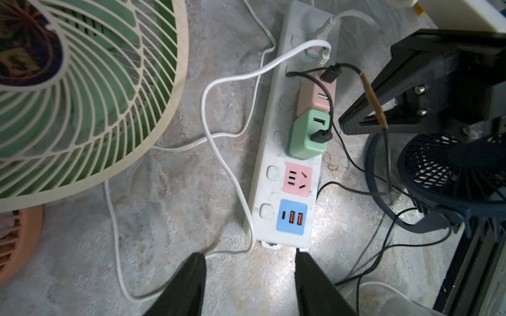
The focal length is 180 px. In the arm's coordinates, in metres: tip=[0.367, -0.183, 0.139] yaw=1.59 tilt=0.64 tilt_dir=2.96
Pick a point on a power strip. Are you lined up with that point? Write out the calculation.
Power strip: pixel (273, 152)
Spot straight below the gripper: (235, 220)
Offset right in the picture ≈ 0.041 m
Offset up in the picture ≈ 0.074 m
Picture right, in the arm's axes = (cos(yaw), sin(yaw)) = (cos(1.59), sin(1.59)) = (-0.019, 1.000)
Picture up, in the arm's axes = (-sin(yaw), cos(yaw)) = (-1.000, -0.019)
Move = offset right · picture right + offset up · picture up = 0.041 · (-0.019, 1.000) + 0.074 · (-1.000, -0.019) = (-0.075, 0.040) m
New position = tip + move = (0.367, -0.183) + (-0.075, 0.040) = (0.292, -0.143) m
Length of the move = √((-0.075)² + 0.040²) = 0.085 m
Lined up (within 0.02 m)? 0.085 ≥ 0.02, so no
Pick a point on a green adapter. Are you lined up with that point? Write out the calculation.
Green adapter: pixel (307, 133)
Spot straight below the gripper: (235, 220)
Offset right in the picture ≈ 0.065 m
Offset up in the picture ≈ 0.086 m
Picture right, in the arm's axes = (cos(yaw), sin(yaw)) = (cos(1.59), sin(1.59)) = (-0.019, 1.000)
Picture up, in the arm's axes = (-sin(yaw), cos(yaw)) = (-1.000, -0.019)
Move = offset right · picture right + offset up · picture up = 0.065 · (-0.019, 1.000) + 0.086 · (-1.000, -0.019) = (-0.087, 0.063) m
New position = tip + move = (0.367, -0.183) + (-0.087, 0.063) = (0.280, -0.120) m
Length of the move = √((-0.087)² + 0.063²) = 0.107 m
Lined up (within 0.02 m)? 0.107 ≥ 0.02, so no
